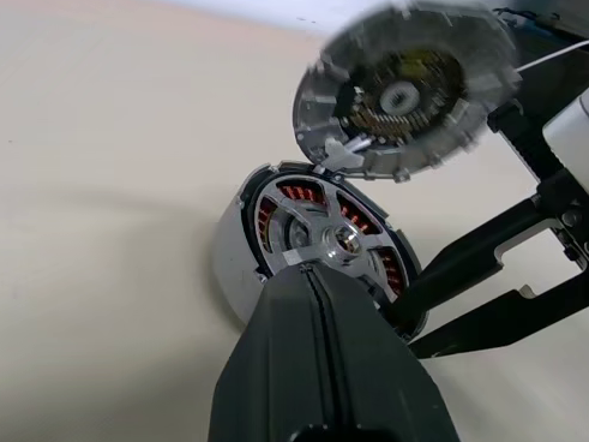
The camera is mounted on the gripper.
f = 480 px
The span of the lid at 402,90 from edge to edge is 3.3 inches.
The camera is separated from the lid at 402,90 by 6.3 inches.
